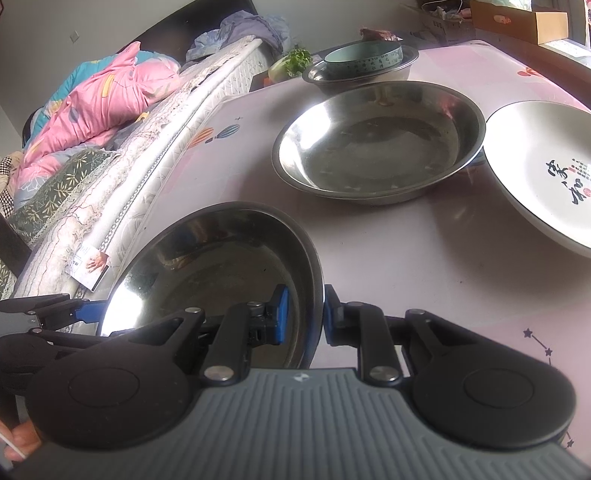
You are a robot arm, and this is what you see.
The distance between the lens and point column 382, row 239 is 19.5cm.
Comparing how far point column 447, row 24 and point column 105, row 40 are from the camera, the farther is point column 105, row 40.
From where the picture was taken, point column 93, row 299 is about 34.7cm away.
